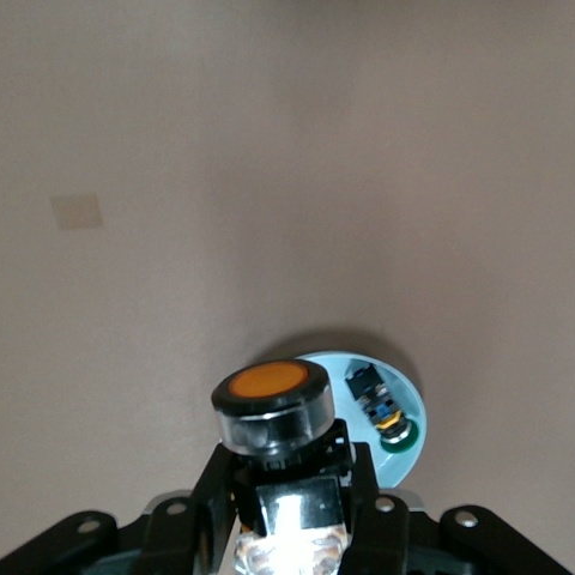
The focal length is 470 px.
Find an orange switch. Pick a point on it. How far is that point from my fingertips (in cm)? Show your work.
Where the fingertips would meet: pixel (293, 468), depth ≈ 16.4 cm
Orange switch: pixel (272, 409), depth ≈ 12.9 cm
Forward = object depth - fingertip depth = 12.9 - 16.4 = -3.5 cm
Right of the fingertips ≈ -0.4 cm
Down from the fingertips ≈ -3.0 cm
Distance = √(forward² + right² + down²) = √((-3.5)² + (-0.4)² + (-3.0)²) = 4.6 cm
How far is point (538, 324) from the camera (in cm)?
42.0
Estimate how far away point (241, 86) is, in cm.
30.1
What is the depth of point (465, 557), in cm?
10.0
